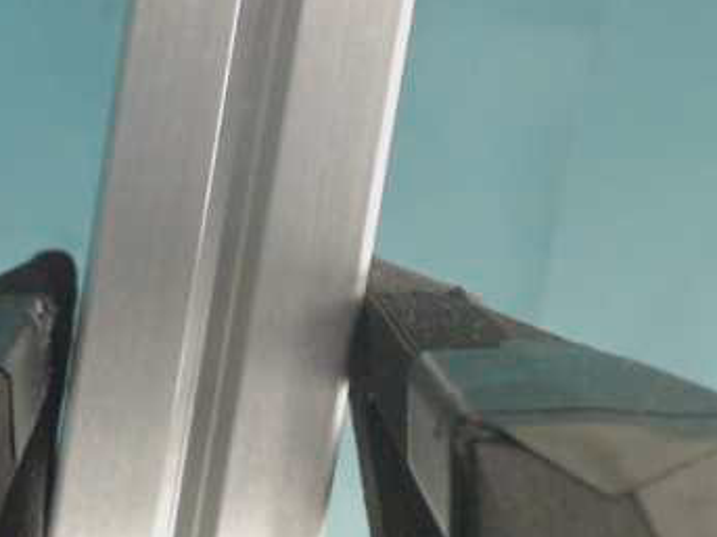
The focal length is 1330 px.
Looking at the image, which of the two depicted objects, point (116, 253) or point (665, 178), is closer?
point (116, 253)

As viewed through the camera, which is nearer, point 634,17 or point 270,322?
point 270,322

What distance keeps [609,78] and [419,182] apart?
90mm

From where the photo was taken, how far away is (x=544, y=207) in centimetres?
56.6

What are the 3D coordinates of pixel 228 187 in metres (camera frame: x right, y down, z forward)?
(-0.013, -0.008, 0.136)

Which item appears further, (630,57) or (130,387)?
(630,57)

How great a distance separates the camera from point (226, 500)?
0.14 meters

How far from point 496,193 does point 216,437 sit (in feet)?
1.41

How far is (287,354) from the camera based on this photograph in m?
0.14

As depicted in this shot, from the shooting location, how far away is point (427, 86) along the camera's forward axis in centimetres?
54.6

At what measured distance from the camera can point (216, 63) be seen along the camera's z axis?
131mm

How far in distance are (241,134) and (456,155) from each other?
425 millimetres

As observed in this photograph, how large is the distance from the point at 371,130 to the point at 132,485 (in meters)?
0.04

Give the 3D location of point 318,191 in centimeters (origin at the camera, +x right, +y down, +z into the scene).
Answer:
(-0.4, -0.8, 13.5)

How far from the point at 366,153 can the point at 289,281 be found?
15 millimetres

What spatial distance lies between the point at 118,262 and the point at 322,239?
2.1 cm

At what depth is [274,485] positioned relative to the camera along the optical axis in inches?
5.54

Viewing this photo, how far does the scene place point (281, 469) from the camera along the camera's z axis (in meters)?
0.14

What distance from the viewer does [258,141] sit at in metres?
0.13

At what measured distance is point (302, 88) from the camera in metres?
0.13

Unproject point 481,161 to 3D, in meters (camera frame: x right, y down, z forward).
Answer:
(0.051, -0.044, 0.557)
